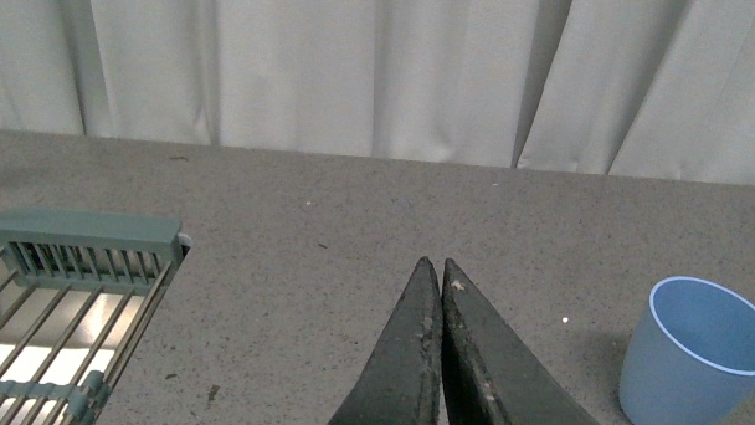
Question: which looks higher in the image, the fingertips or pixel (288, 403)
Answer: the fingertips

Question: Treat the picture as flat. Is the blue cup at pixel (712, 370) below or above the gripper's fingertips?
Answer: below

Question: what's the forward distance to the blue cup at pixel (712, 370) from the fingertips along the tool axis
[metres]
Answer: 0.121 metres

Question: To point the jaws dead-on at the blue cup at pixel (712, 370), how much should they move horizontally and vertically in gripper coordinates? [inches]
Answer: right by 7.4 inches, down by 7.1 inches

